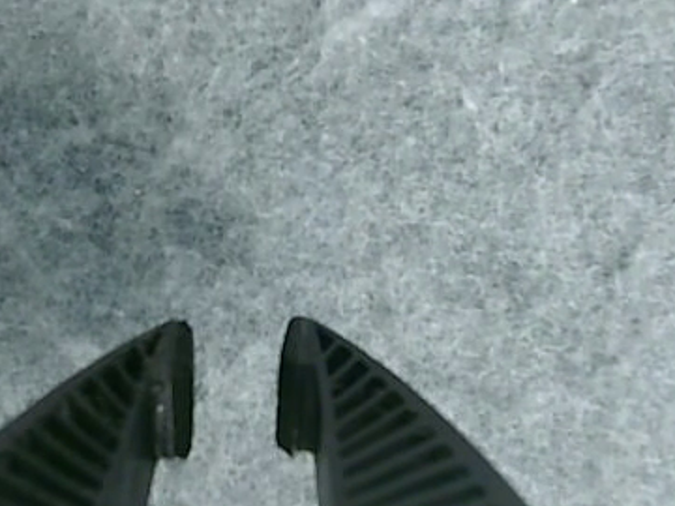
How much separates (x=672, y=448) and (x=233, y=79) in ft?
0.333

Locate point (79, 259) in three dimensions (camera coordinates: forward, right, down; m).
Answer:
(0.153, -0.047, 0.001)

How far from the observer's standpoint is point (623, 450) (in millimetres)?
158

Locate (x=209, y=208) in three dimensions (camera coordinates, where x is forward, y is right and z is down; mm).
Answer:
(153, -23, -8)

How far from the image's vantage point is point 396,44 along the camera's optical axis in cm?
15.2

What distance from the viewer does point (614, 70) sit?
0.505ft

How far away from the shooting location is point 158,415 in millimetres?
115

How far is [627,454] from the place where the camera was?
15.8 centimetres

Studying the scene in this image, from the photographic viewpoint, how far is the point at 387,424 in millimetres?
106

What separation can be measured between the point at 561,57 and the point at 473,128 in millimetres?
20

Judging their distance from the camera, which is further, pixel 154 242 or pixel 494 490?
pixel 154 242

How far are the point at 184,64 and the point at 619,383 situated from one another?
96 millimetres

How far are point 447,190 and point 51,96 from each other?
7.4cm

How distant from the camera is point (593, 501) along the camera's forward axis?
159mm

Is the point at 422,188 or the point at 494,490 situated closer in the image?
the point at 494,490

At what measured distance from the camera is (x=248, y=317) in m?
0.155

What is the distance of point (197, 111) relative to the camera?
5.96 inches

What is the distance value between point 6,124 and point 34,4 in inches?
0.89

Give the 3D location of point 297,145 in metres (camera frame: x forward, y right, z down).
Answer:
(0.152, -0.007, -0.019)

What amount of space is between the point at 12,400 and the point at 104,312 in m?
0.024
